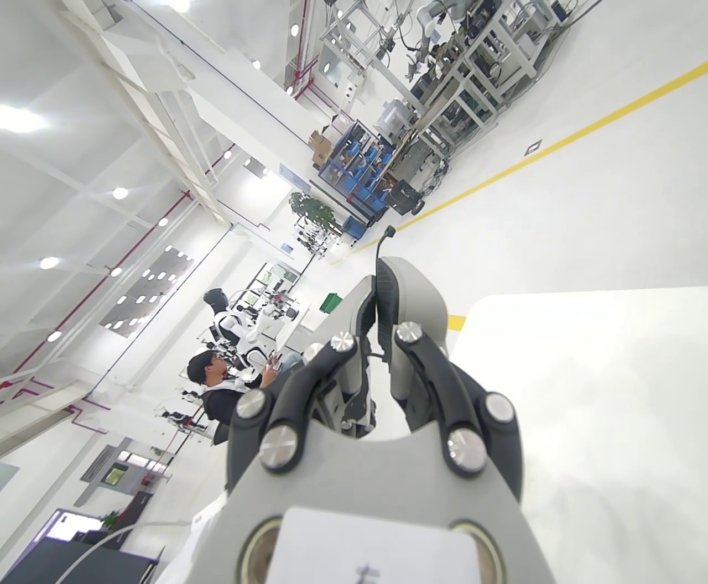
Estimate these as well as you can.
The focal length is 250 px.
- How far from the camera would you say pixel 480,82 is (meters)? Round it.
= 3.2
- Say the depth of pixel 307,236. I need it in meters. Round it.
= 6.5
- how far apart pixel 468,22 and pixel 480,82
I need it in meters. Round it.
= 0.6
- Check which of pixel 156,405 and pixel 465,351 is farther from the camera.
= pixel 156,405
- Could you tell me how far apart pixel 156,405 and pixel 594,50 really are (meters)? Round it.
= 8.9
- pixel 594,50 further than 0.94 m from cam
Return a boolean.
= True
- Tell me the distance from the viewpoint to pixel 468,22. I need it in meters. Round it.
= 2.9
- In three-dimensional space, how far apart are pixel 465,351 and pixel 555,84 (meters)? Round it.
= 3.3
